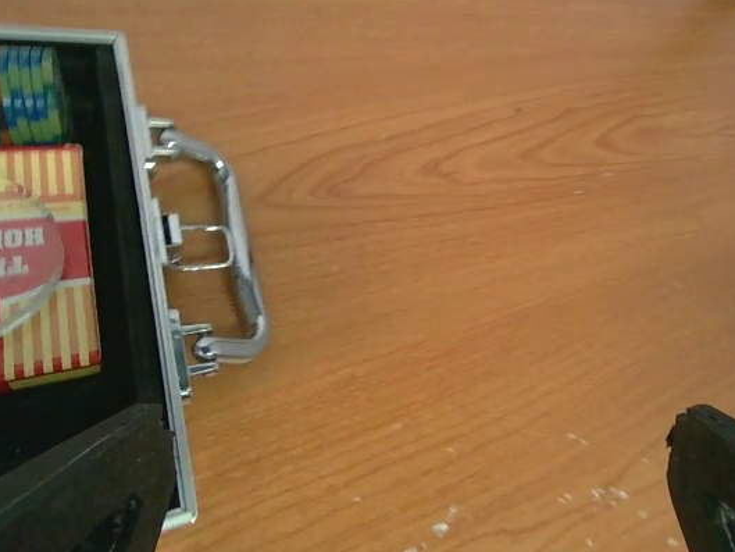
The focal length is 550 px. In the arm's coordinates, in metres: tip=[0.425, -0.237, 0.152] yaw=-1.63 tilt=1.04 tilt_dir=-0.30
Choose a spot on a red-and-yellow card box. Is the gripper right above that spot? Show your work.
Red-and-yellow card box: at (54, 345)
Going straight down, the gripper lands at: (281, 515)
Error right in the image ≈ -0.085 m
Error up in the image ≈ 0.043 m
Image right, in the arm's axes = (cos(yaw), sin(yaw)) = (cos(-1.63), sin(-1.63)) = (-0.059, -0.998)
Image up, in the arm's axes = (-sin(yaw), cos(yaw)) = (0.998, -0.059)
Move = error right × image right + error up × image up = -0.085 × (-0.059, -0.998) + 0.043 × (0.998, -0.059) = (0.048, 0.082) m
Target = tip + move = (0.425, -0.237) + (0.048, 0.082) = (0.473, -0.155) m
Distance to move = √(0.048² + 0.082²) = 0.095 m
Lined up (within 0.02 m)? 0.095 ≥ 0.02, so no
